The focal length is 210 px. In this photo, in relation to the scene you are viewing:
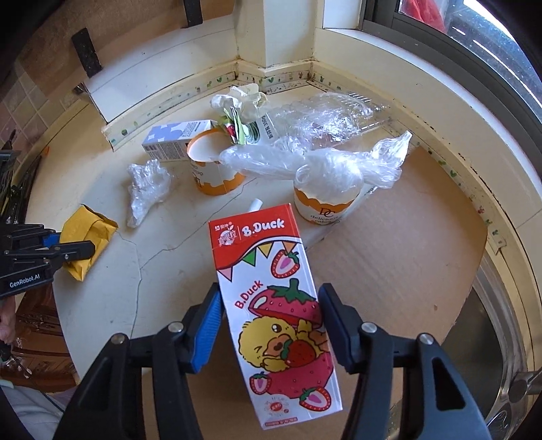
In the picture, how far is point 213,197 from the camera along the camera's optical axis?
0.204 metres

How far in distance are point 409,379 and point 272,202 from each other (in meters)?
0.179

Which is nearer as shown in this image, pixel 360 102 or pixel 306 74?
pixel 360 102

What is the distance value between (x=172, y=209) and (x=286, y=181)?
0.123m

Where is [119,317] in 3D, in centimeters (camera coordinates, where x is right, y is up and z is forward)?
(-15.3, -8.5, 15.4)

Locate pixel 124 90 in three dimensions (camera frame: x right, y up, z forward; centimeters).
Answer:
(-23.2, 22.6, 20.7)

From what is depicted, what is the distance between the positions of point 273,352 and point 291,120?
20.7cm

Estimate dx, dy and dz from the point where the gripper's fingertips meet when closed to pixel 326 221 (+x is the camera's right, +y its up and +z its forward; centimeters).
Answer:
(4.8, 4.6, 5.1)

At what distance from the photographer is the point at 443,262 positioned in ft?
0.520

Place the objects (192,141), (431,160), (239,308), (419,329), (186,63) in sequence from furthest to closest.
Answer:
(186,63)
(431,160)
(192,141)
(419,329)
(239,308)

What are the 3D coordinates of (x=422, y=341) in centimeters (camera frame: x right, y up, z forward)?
(6.3, -4.6, 6.1)

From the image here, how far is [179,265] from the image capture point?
176 millimetres

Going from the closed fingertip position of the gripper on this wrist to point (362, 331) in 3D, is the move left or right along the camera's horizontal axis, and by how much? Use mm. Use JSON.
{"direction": "right", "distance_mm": 37}

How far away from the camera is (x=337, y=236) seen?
0.569 feet

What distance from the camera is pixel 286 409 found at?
0.081 metres

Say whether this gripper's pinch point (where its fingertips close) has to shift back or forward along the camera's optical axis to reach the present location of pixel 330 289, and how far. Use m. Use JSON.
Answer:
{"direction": "back", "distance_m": 0.020}

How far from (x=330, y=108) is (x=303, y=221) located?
5.40 inches

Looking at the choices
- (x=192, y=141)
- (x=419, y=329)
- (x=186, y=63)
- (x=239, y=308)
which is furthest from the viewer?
(x=186, y=63)

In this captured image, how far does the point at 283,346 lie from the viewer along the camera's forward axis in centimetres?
9.6

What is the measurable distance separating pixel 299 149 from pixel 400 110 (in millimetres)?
214

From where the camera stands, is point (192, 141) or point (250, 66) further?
point (250, 66)

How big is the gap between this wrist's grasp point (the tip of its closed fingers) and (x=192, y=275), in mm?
83

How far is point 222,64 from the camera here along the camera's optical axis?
0.916 ft

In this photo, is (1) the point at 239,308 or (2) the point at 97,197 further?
(2) the point at 97,197

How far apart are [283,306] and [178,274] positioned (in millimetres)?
114

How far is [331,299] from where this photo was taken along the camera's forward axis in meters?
0.100

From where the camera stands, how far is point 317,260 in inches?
6.51
